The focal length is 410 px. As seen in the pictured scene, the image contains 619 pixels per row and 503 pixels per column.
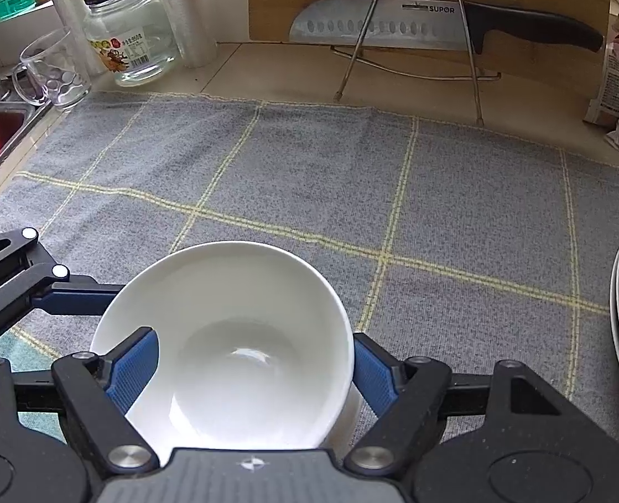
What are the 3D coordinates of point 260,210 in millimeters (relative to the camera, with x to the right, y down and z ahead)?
(-39, -33, 326)

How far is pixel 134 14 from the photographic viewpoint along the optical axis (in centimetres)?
40.3

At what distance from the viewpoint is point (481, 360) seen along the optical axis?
0.791ft

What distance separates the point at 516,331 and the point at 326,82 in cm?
31.7

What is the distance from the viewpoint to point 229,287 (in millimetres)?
169

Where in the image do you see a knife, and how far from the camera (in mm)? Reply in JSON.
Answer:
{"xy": [432, 24], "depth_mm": 317}

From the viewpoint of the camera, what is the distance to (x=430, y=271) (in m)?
0.281

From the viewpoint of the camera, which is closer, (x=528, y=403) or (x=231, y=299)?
(x=528, y=403)

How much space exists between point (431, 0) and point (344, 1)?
81 millimetres

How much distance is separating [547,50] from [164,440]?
0.401m

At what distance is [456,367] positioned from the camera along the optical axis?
9.45 inches

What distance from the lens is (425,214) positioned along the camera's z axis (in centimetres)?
30.9

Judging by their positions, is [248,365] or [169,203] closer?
[248,365]

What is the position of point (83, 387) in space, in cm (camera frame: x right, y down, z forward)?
(-4.6, 2.9, 7.3)

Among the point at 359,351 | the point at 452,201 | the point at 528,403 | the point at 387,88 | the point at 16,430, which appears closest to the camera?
the point at 16,430

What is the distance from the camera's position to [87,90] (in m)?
0.478

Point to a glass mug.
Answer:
(51, 71)

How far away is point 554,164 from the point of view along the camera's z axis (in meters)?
0.327

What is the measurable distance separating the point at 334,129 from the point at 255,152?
77mm

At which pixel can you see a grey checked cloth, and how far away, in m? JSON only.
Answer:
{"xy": [322, 173], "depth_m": 0.340}

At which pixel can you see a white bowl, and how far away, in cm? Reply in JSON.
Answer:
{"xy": [222, 305], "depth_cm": 17.0}

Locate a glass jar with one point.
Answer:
(128,35)
